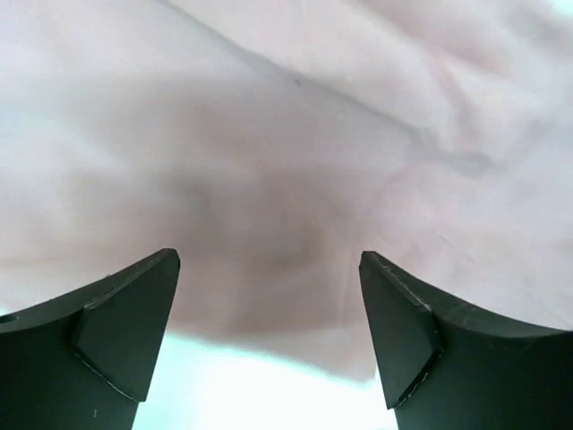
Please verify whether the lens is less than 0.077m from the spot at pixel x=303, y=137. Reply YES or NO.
NO.
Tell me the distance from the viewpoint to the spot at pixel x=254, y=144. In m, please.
0.192
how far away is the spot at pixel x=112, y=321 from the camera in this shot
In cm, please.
9.4
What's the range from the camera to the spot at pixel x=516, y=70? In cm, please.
19.1
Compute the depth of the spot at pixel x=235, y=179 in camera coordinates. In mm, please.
200
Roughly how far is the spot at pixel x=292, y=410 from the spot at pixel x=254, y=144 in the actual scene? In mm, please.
286
